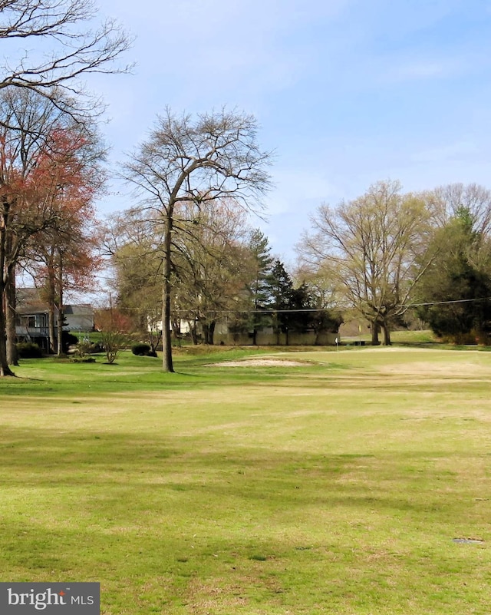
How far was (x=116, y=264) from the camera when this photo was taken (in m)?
36.5

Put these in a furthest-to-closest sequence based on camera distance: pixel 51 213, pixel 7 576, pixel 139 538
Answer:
pixel 51 213, pixel 139 538, pixel 7 576

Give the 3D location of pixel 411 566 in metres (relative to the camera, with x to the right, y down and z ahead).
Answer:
(1.39, 2.16, 5.71)

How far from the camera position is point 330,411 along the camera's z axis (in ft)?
58.5

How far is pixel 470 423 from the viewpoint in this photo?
15055 mm

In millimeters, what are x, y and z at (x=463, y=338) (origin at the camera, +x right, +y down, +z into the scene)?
(23744, 3338, 74312)

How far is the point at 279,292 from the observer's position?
77000 mm

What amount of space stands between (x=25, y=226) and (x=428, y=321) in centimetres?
5789

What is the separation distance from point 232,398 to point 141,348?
113ft

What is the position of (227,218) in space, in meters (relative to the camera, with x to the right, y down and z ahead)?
(-1.69, -8.35, 64.06)

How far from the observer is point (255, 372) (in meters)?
38.0

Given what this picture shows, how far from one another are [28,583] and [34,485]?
3533 millimetres

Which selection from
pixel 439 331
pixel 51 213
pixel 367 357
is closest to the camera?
pixel 51 213

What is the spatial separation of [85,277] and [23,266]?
25.0ft

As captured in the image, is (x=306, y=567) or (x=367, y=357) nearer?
(x=306, y=567)

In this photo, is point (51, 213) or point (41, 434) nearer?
point (41, 434)

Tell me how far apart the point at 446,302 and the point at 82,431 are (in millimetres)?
62777

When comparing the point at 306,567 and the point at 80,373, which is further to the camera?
the point at 80,373

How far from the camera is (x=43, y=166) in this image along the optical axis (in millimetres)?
29625

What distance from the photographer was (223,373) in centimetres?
3684

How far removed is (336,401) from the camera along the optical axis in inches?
819

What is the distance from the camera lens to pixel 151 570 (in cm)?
534

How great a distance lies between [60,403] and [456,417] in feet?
34.4
